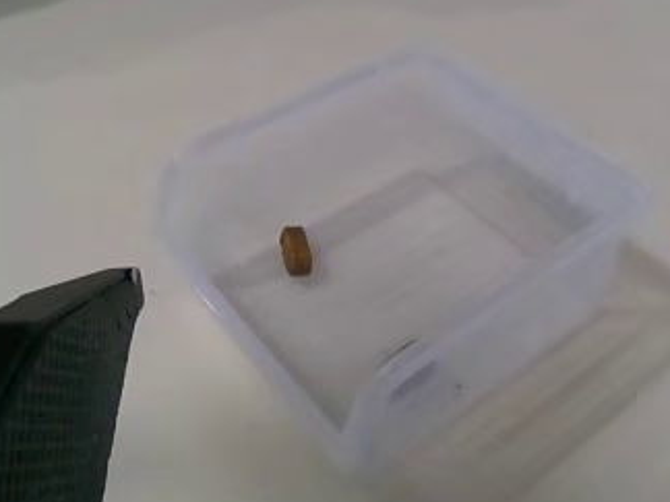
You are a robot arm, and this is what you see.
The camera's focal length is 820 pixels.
Query: For the log: distance between the spot at x=629, y=362 and the spot at x=27, y=302 (m)? Leave out the unit.
Result: 0.191
Query: For the log: distance between the spot at x=280, y=494 and the spot at x=224, y=7 (m)? Leave out the unit.
Result: 0.248
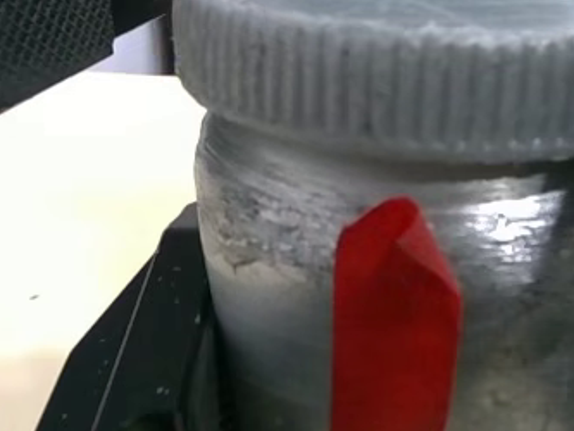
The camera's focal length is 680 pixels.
Query: For the log: distance between the spot at x=176, y=226 and the spot at x=330, y=311 (m)? Leave out the unit.
Result: 0.028
Query: For the log: distance between the spot at x=292, y=371 and the spot at x=347, y=169 (m)? Leave out the unit.
Result: 0.020
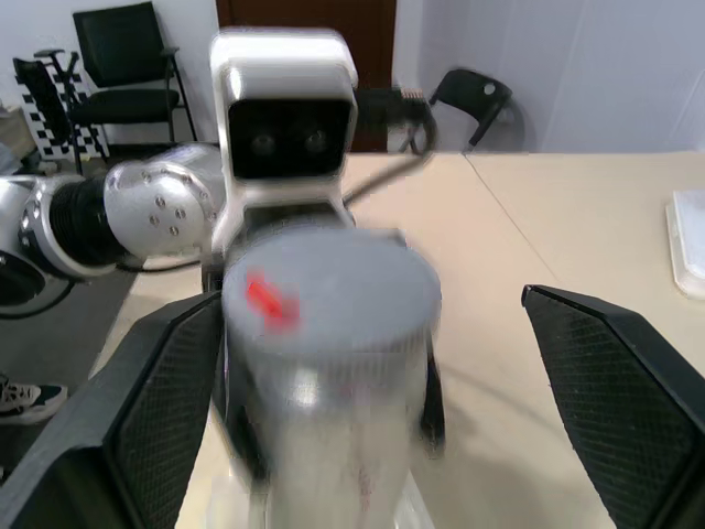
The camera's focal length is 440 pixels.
Query: For the log: distance between the spot at x=459, y=406 and the spot at x=262, y=123 (m)? Leave out the unit.
Result: 0.249
Query: For the log: distance between the spot at x=366, y=357 and the spot at x=269, y=254 (m)? Leave out the unit.
Result: 0.038
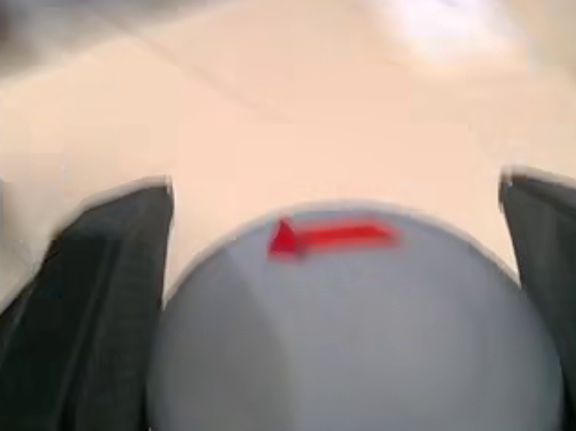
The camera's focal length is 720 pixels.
Query: For the log: distance between the spot at x=264, y=339 and the spot at x=158, y=220 (m)? Leave out the unit.
Result: 0.021
Query: For the log: distance between the spot at x=462, y=370 and the spot at x=480, y=317 (m)? Leave out the unit.
Result: 0.008
